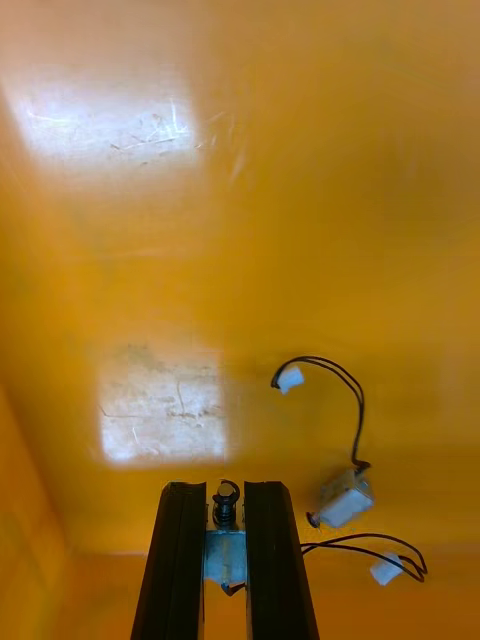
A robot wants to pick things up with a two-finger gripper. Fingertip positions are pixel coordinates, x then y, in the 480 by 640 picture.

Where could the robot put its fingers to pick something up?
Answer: [[304, 474], [363, 519]]

